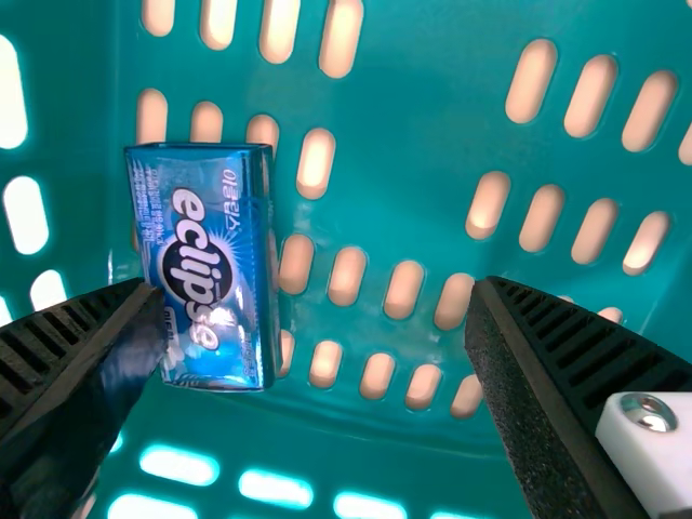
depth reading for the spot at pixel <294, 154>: 13 cm
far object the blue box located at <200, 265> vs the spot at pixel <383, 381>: the spot at pixel <383, 381>
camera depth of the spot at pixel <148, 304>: 11 cm
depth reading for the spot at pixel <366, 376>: 16 cm
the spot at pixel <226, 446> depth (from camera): 15 cm
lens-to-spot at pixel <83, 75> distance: 12 cm
